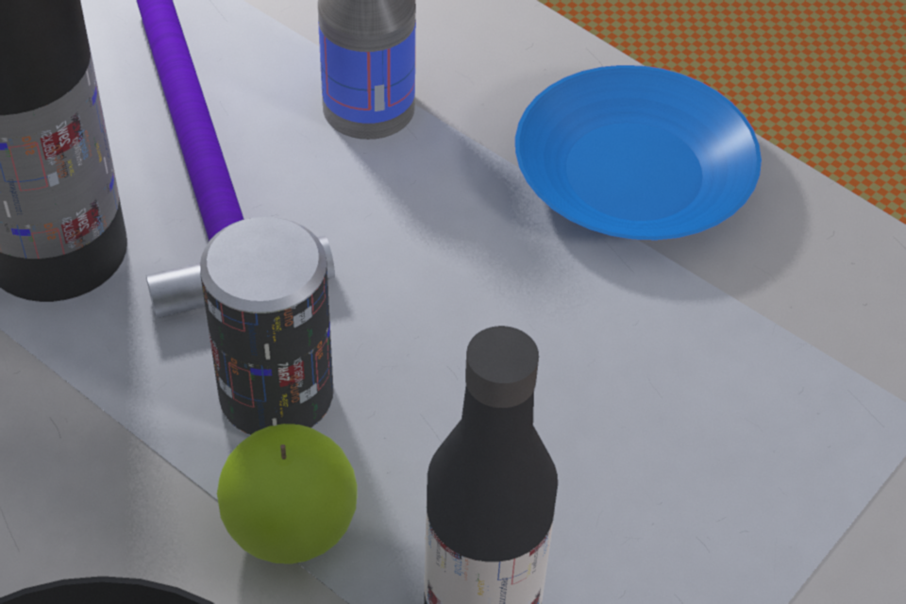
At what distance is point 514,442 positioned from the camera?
681 mm

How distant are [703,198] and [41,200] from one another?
412 mm

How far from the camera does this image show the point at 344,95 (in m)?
1.035

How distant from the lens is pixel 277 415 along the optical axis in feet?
2.895

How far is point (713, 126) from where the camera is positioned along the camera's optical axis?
105.6 centimetres

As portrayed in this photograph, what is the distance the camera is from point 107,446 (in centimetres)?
90.0

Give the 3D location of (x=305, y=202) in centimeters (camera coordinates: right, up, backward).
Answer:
(-9.5, 6.4, -102.3)

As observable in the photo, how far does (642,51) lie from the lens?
81.36 inches

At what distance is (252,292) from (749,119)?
1.287 metres

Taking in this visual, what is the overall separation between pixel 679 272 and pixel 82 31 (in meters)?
0.388

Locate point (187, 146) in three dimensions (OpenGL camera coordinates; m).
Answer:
(-0.170, 0.099, -1.022)

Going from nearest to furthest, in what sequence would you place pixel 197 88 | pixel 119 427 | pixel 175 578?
1. pixel 175 578
2. pixel 119 427
3. pixel 197 88

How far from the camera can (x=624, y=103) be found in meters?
1.074

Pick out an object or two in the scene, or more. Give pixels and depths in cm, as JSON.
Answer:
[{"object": "plate", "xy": [638, 152], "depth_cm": 105.4}, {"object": "can", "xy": [269, 323], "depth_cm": 82.0}]

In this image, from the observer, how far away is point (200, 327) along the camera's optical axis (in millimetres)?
955

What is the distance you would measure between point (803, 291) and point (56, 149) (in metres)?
0.456

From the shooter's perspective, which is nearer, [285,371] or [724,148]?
[285,371]

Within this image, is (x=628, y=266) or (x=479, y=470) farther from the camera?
(x=628, y=266)
